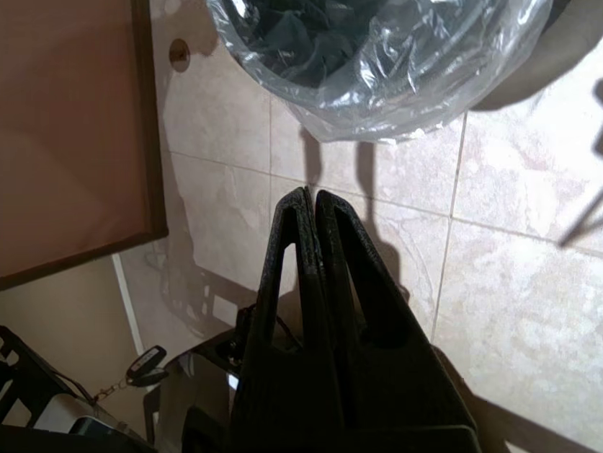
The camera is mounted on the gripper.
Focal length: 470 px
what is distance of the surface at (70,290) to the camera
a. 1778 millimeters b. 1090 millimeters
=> b
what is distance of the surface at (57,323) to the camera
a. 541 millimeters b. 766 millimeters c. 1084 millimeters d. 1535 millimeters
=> c
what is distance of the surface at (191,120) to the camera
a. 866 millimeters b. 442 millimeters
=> a
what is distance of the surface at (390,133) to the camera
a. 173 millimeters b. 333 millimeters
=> b
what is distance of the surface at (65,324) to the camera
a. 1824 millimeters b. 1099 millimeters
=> b
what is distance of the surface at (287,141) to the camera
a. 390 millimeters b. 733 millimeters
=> b
